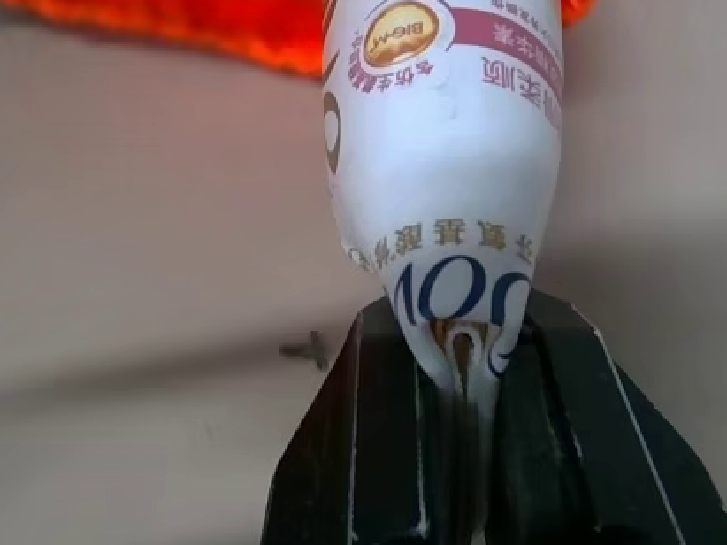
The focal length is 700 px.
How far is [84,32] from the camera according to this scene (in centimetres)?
15.3

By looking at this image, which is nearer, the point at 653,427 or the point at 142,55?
the point at 653,427

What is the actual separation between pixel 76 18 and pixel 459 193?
0.115 meters

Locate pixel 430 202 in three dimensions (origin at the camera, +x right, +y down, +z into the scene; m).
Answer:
(0.007, -0.007, 0.074)

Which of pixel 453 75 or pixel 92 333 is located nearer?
pixel 453 75

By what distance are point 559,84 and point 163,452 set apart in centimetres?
8.0

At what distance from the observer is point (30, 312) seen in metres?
0.120

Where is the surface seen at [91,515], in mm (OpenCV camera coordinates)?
(-40, 35, 103)

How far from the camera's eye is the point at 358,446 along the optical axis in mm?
63

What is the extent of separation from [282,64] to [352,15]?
5.4 centimetres

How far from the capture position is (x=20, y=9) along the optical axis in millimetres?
155

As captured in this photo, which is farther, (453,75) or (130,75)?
(130,75)

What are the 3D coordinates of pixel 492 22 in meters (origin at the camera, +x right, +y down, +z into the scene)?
(0.017, -0.032, 0.088)

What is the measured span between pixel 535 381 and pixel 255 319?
0.200 ft

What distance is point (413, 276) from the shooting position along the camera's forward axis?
0.238ft

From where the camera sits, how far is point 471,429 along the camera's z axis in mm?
70

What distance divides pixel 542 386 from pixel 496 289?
0.42 inches

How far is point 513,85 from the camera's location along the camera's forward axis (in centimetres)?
8.3

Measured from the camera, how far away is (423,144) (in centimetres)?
7.7

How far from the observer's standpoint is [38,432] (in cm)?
11.0

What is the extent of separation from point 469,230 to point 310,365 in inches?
2.04
